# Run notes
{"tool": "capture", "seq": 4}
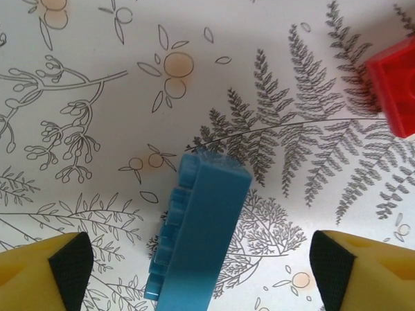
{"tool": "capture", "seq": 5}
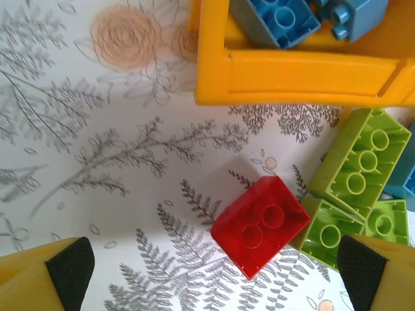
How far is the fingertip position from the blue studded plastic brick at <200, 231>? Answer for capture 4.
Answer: 0.4 cm
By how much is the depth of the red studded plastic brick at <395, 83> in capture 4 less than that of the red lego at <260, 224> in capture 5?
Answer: 3.4 cm
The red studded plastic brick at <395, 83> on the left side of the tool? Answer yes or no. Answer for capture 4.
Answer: no
